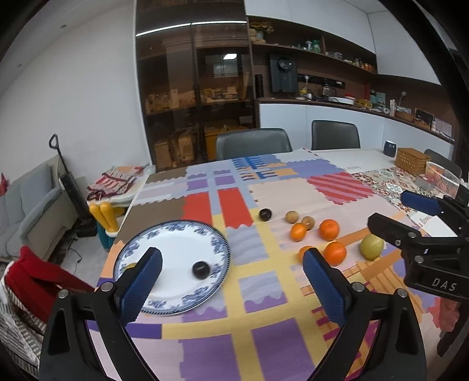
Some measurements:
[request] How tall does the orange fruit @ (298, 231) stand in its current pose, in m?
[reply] about 0.028m
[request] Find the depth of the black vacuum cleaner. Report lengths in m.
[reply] about 1.438m
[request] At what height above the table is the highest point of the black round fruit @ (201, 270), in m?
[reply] about 0.028m
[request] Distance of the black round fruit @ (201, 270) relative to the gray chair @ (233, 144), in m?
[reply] about 0.636m
